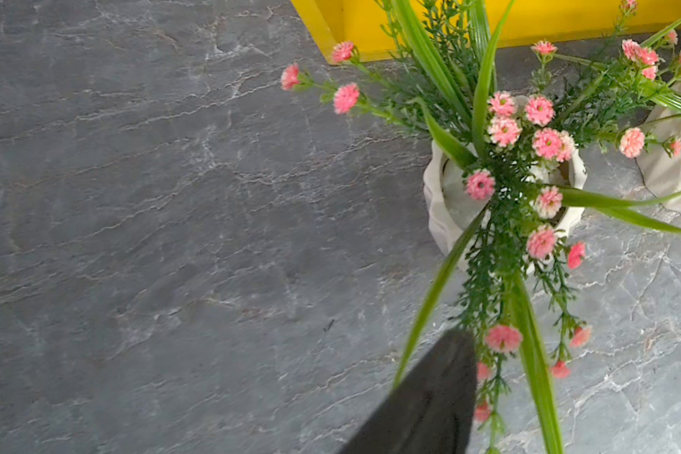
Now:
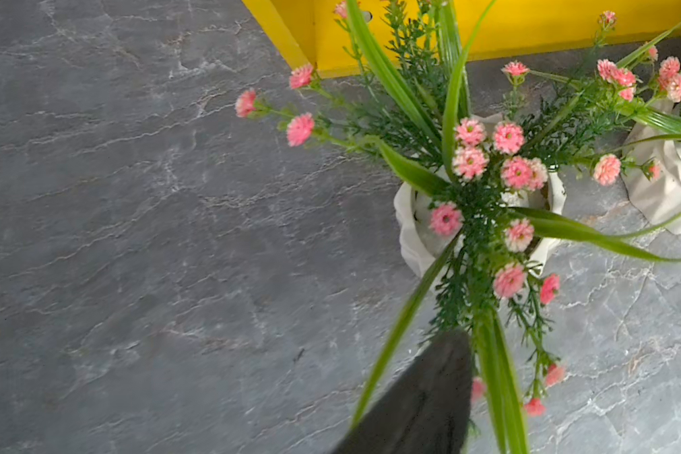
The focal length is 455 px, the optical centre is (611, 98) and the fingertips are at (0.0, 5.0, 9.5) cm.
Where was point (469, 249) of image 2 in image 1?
[497, 219]
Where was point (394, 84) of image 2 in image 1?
[430, 59]
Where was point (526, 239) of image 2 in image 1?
[555, 206]
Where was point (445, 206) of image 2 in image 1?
[480, 173]
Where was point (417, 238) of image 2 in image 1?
[445, 212]
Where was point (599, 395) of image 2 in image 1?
[615, 372]
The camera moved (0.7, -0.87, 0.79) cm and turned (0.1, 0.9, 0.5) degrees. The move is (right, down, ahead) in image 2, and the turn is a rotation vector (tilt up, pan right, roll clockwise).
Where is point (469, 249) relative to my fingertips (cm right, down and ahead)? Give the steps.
Same point in image 1: (497, 219)
Lens distortion: small
With the camera's turn undone = (497, 219) rotated by (-0.1, -0.9, -0.5) degrees = (490, 221)
Parallax in y = 221 - 249 = -28 px
Pixels from centre = 221 - 98 = 123 px
Depth = (focal length · move down - pixels from centre · move ahead) / parallax = (455 · (-0.87) - 123 · 0.79) / (-28) = (-395.85 - 97.17) / (-28) = -493.02 / (-28) = 17.6 cm
Right of the camera ≈ -5.5 cm
Down from the camera ≈ 5.5 cm
From the fingertips = (right, down, depth) - fingertips = (-5.5, 5.5, 17.6) - (0.0, 5.0, 9.5) = (-5.5, 0.5, 8.1) cm
Is that point where the fingertips would close? no
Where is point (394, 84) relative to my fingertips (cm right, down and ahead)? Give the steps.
Same point in image 1: (430, 59)
Lens distortion: small
With the camera's turn undone = (430, 59) rotated by (-0.1, -0.9, -0.5) degrees = (421, 61)
Parallax in x = 421 - 394 = 27 px
Pixels from centre = 421 - 611 = -190 px
Depth = (focal length · move right - pixels from centre · move ahead) / parallax = (455 · 0.7 - (-190) · 0.79) / 27 = (318.5 - (-150.1)) / 27 = 468.6 / 27 = 17.4 cm
Right of the camera = (x - centre x) · depth / focal length = (394 - 611) · 17.4 / 455 = -8.3 cm
Down from the camera = (y - centre y) · depth / focal length = (84 - 98) · 17.4 / 455 = -0.5 cm
From the fingertips = (right, down, depth) - fingertips = (-8.3, -0.5, 17.4) - (0.0, 5.0, 9.5) = (-8.3, -5.5, 7.9) cm
Is that point where the fingertips would close? no
